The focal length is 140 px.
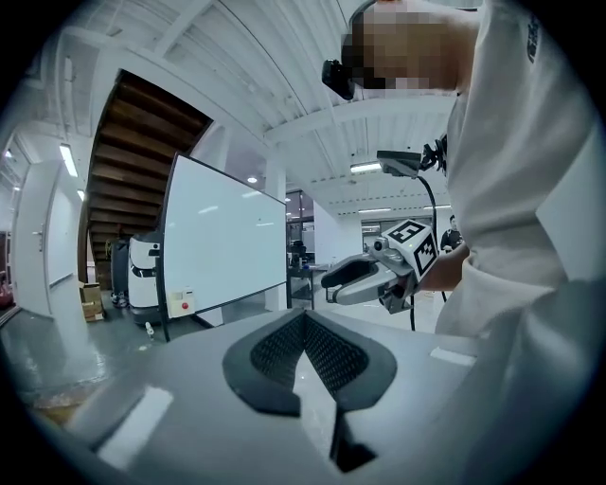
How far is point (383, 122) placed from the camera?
1.504m

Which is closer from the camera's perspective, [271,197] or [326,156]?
[271,197]

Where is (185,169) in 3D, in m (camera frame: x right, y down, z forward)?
(-0.654, -0.407, 0.621)

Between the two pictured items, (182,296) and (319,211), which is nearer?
(182,296)

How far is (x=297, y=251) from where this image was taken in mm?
4605

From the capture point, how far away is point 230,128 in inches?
53.30

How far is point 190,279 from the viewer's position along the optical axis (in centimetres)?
65.4

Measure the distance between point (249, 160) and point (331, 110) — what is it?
1.873 meters

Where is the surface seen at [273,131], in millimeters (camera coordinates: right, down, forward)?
(-408, -1581, 1733)

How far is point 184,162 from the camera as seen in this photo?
0.611 meters

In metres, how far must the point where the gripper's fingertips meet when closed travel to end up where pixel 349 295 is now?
0.112

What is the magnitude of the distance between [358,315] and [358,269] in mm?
2506

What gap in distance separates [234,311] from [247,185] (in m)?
1.829

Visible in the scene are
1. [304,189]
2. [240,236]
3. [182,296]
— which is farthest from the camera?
[304,189]

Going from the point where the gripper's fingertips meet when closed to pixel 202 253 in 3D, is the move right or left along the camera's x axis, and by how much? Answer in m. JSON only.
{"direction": "left", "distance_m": 0.584}

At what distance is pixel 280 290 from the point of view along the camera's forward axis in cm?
194.8

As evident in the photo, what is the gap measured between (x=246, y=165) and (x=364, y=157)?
2346 mm

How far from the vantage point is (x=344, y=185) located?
3.129m

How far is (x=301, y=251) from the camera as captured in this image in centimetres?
460.5

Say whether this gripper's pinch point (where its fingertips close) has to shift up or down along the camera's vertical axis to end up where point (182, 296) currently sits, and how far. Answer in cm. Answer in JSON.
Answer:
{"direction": "down", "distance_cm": 20.4}

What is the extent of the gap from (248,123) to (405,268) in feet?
6.863

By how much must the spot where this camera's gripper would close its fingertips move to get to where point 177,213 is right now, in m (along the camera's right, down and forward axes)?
(-0.656, -0.199, 0.494)

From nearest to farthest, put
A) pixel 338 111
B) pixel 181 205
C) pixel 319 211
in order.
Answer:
pixel 181 205 → pixel 338 111 → pixel 319 211

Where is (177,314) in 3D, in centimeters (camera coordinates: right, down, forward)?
(-56.8, 33.8, 48.9)

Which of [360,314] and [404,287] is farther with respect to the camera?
[360,314]

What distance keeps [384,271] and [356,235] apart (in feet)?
16.348

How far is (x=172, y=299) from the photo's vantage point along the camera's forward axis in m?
0.498
